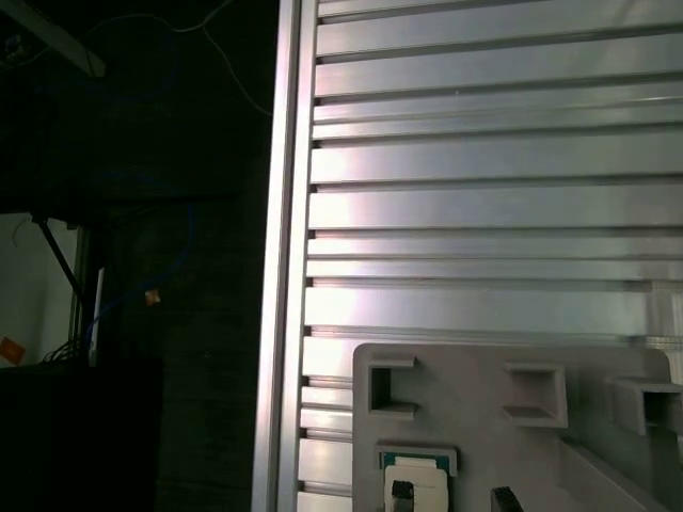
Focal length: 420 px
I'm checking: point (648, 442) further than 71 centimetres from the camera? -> No
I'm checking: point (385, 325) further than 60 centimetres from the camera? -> No
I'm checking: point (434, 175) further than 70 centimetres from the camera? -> No
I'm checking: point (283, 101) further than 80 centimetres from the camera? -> No
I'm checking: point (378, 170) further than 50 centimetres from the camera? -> No
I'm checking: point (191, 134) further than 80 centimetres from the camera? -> Yes
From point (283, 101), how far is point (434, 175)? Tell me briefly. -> In the real scene, point (283, 101) and point (434, 175) are separated by 13.5 centimetres, point to point.
